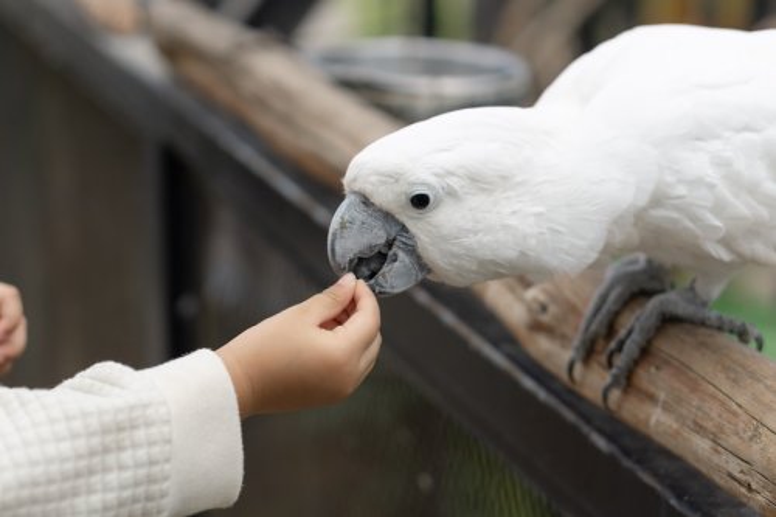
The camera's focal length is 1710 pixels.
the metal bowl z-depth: 5.0 feet
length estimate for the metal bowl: 0.6 feet
